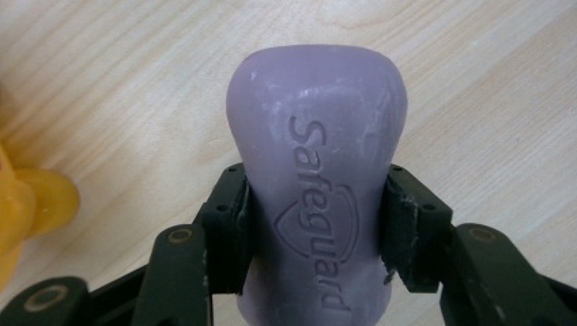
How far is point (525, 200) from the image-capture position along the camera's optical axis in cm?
15.3

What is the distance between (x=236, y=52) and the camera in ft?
0.457

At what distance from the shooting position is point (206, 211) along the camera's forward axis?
7.1 cm

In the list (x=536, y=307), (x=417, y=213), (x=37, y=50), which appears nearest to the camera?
(x=536, y=307)

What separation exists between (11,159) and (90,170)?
36 millimetres

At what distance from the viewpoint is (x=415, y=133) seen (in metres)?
0.147

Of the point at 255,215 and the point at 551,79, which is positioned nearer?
the point at 255,215

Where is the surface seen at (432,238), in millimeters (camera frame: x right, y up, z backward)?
(35, -18, -71)

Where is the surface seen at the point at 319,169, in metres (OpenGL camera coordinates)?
(0.007, -0.001, -0.073)

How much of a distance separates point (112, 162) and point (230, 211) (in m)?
0.101

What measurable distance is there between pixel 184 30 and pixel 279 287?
0.120 m

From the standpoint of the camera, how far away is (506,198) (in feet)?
0.499

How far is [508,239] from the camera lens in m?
0.065

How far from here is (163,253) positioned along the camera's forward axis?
0.062 meters

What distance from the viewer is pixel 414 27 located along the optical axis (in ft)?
0.465

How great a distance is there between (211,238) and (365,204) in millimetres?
41

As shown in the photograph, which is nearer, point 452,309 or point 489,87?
point 452,309

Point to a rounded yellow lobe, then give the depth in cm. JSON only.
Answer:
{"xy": [34, 204], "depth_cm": 11.0}
